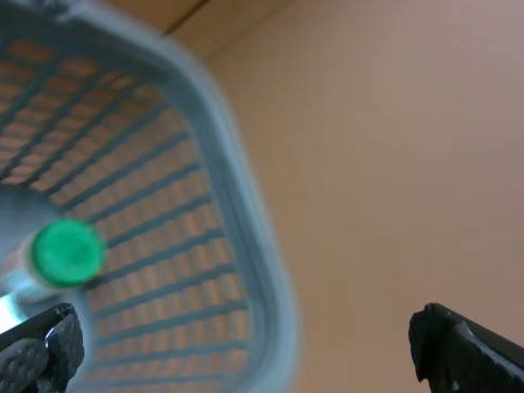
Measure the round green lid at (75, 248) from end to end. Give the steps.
Physical size ≈ 6.4 cm
Opposite edges: (35, 269), (98, 237)
Apparent size = √((98 - 35)² + (269 - 237)²) = 71 px
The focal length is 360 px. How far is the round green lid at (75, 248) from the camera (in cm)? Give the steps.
Distance = focal length · physical size / apparent size = 360 · 6.4 / 71 = 32.5 cm
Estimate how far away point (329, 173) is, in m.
0.57
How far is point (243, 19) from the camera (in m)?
0.60
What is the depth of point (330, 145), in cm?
56.7
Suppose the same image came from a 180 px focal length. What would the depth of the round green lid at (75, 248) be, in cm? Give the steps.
Distance = focal length · physical size / apparent size = 180 · 6.4 / 71 = 16.2 cm
